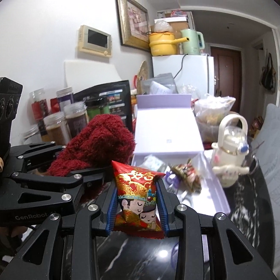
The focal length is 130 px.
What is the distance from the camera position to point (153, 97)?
50.8 cm

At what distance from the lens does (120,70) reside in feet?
2.493

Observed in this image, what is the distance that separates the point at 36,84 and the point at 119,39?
0.626m

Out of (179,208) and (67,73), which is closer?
(179,208)

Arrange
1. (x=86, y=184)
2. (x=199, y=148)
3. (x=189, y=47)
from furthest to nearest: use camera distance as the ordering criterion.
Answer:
(x=189, y=47), (x=199, y=148), (x=86, y=184)

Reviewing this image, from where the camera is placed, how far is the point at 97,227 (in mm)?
61

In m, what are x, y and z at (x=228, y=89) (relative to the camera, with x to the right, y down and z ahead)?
(2.463, -1.437, 2.916)

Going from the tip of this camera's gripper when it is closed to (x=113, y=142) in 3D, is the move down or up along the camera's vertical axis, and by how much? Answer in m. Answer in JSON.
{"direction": "up", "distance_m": 0.041}

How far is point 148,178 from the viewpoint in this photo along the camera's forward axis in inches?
3.99

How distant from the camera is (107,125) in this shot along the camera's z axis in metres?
0.125

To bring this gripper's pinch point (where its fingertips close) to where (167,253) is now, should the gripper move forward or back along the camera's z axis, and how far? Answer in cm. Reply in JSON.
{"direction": "forward", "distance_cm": 5.4}

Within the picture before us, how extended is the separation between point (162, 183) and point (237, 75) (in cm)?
406.5

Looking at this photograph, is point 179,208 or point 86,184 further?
point 86,184

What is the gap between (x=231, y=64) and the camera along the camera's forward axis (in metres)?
2.537

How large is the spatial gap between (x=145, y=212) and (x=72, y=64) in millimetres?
606

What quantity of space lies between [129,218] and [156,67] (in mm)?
1132

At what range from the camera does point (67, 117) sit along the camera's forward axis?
30.7 centimetres

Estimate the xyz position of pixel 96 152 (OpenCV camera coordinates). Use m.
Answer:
(-0.040, 0.011, 0.117)

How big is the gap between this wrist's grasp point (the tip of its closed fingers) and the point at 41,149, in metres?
0.134

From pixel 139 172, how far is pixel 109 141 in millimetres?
40

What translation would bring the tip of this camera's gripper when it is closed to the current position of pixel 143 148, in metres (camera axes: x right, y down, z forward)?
(0.014, -0.016, 0.283)

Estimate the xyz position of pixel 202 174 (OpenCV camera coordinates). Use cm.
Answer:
(17.4, 9.4, 33.2)

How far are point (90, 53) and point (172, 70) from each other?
665 millimetres

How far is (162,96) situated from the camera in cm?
50.1

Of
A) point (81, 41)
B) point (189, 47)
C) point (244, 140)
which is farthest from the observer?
point (189, 47)

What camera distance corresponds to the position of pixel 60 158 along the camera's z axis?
0.123 metres
